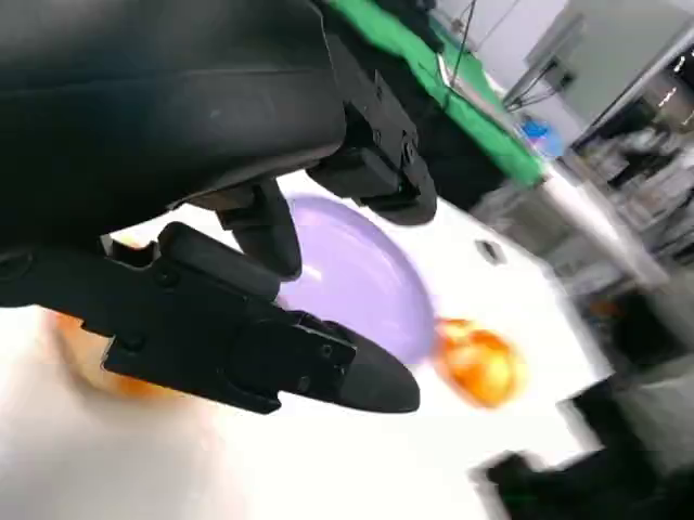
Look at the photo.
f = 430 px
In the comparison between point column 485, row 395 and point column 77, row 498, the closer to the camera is point column 77, row 498.
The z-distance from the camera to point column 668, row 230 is 212.3 centimeters.
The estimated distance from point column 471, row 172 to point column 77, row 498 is 98.5 centimeters.
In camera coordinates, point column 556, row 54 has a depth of 145.6 centimeters.
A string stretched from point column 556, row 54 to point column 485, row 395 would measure 146.6 centimeters.
